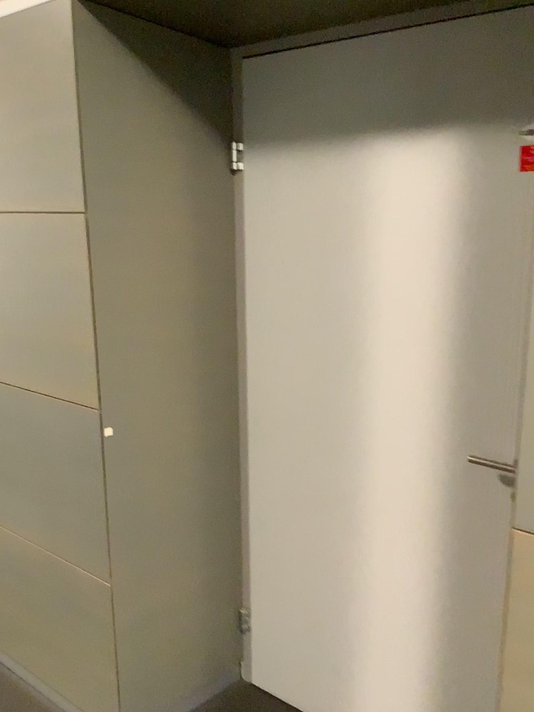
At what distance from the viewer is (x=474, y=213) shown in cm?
154

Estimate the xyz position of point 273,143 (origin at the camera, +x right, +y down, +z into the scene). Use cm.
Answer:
(2, -59, 188)

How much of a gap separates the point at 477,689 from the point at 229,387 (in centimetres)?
109

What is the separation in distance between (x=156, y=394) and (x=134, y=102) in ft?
2.53

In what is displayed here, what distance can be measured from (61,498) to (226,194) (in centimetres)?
102

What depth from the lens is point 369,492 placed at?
6.15 feet

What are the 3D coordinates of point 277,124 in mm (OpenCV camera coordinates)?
(28, -639, 1862)

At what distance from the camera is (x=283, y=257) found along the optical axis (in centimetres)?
193

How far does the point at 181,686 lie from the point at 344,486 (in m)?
0.87

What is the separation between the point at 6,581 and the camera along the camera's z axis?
2.34 m

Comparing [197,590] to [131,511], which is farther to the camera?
[197,590]

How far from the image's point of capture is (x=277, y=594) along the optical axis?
7.14 ft

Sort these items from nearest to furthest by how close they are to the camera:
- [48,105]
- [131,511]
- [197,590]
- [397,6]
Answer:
[397,6]
[48,105]
[131,511]
[197,590]

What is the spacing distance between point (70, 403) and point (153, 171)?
2.20ft

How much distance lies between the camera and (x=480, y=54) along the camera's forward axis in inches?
58.1

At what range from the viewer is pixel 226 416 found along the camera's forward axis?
211cm

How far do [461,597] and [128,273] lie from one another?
1217 millimetres

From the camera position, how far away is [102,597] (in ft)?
6.38

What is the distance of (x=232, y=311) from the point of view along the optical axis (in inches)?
81.0

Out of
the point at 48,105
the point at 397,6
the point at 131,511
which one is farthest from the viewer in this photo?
the point at 131,511

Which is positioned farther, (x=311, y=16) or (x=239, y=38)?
(x=239, y=38)

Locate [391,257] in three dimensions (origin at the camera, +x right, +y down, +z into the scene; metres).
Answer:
(0.31, -0.25, 1.70)

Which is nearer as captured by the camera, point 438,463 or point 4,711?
point 438,463
